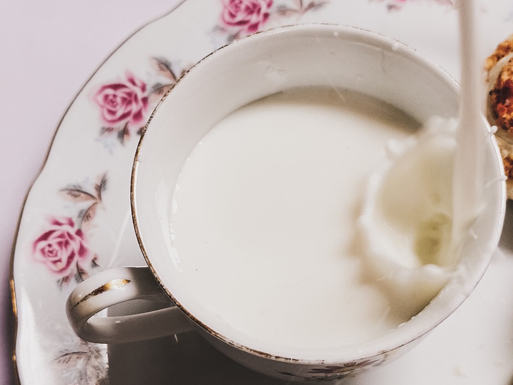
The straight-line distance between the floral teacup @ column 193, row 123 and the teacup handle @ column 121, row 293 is 5.4 cm.
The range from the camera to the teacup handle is 21.0 cm.
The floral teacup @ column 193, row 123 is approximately 8.8 cm in width.
